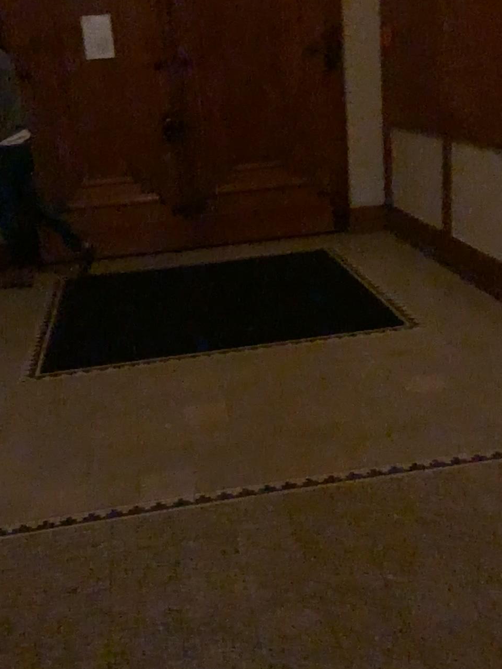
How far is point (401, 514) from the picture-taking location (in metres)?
2.77

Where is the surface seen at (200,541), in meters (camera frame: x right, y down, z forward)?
(-0.16, 0.68, 2.72)

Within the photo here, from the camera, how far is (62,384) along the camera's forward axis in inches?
164

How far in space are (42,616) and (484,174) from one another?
3559 millimetres

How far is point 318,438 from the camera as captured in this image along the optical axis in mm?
3351

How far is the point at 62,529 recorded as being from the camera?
2.86 m

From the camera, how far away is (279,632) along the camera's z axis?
7.41 ft

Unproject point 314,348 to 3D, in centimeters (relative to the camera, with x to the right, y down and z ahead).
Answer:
(33, 7, 433)

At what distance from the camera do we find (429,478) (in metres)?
2.97

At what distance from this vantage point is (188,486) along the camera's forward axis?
3086 millimetres

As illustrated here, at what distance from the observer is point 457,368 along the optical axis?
154 inches

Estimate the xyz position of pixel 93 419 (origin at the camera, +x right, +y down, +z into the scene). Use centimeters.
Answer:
(-70, 38, 373)

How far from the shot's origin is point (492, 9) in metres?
4.44
